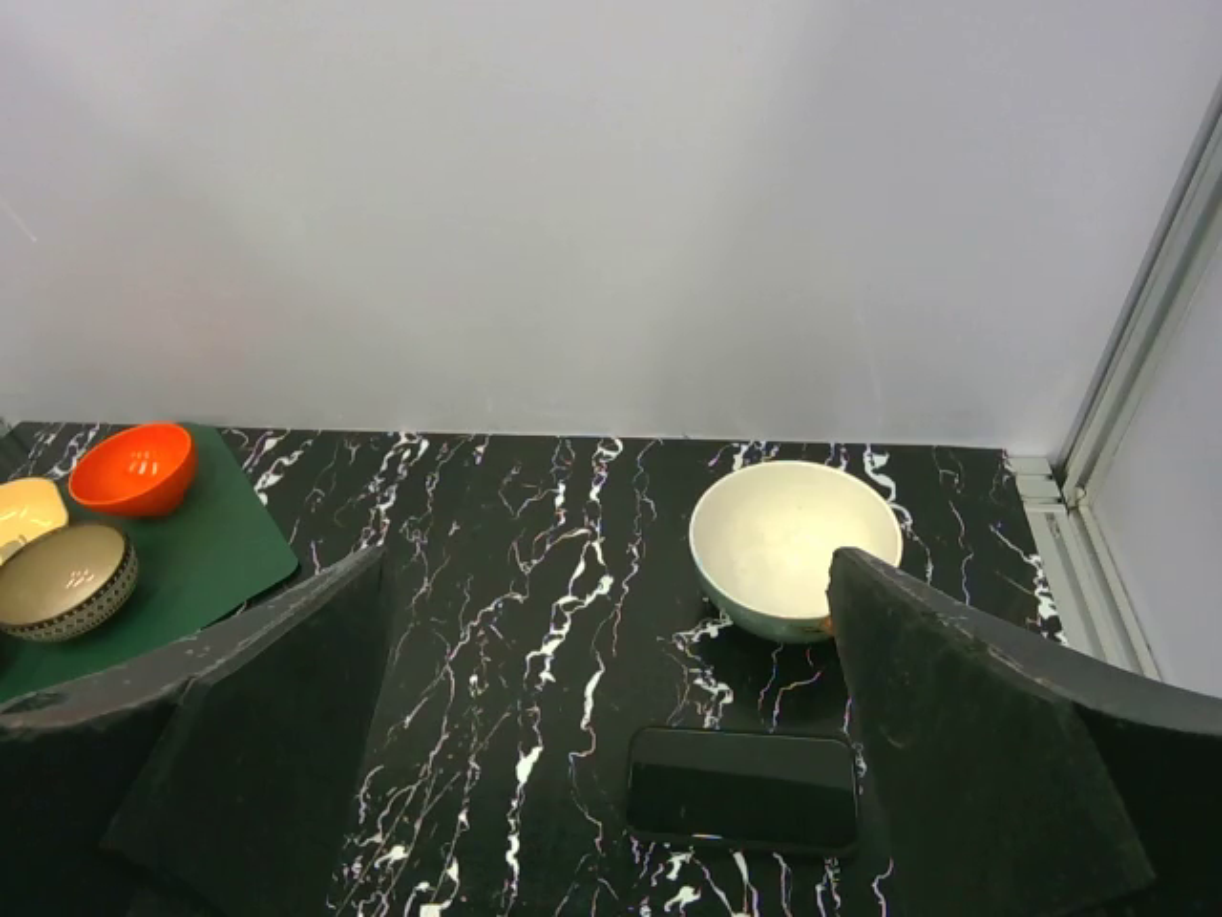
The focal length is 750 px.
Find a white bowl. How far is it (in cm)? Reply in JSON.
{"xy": [770, 524], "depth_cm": 61.0}
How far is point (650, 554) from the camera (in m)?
0.65
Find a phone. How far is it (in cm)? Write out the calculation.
Pixel: (757, 791)
Endpoints: (629, 784), (856, 798)
Apparent size = √((856 − 629)² + (798 − 784)²) = 227 px
Physical size ≈ 14.8 cm
Distance from the camera = focal length × physical size / apparent size = 750 × 14.8 / 227 = 48.9 cm
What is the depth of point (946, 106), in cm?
51.2
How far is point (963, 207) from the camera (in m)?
0.56
